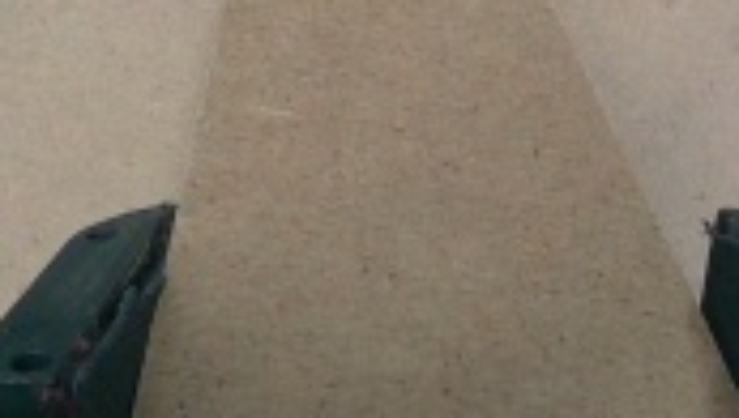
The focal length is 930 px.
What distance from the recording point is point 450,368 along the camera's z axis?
0.087 metres

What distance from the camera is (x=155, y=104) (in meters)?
0.216

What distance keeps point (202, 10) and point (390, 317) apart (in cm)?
15.6

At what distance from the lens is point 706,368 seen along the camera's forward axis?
0.295 feet

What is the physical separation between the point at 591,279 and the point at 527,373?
0.048 ft

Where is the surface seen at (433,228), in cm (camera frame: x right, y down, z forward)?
(0.7, 0.2, 9.9)

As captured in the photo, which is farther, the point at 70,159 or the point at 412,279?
the point at 70,159

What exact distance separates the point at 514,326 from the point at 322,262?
0.021 m

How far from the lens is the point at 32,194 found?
0.210 m

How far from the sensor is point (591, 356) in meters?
0.089

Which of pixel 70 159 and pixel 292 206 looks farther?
pixel 70 159

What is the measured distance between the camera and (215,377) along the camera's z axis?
0.087 meters

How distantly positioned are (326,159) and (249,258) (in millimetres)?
18

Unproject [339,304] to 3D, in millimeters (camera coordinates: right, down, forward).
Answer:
(-3, 10, 92)

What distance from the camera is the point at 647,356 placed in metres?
0.090

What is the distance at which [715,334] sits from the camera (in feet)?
0.310

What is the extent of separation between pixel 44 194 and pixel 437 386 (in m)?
0.149

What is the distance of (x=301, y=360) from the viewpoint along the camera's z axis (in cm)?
8.7

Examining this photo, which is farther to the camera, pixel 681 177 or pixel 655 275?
pixel 681 177

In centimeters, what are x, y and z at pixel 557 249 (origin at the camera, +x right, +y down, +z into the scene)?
(2.0, 0.4, 9.8)

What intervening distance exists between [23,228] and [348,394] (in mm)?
144
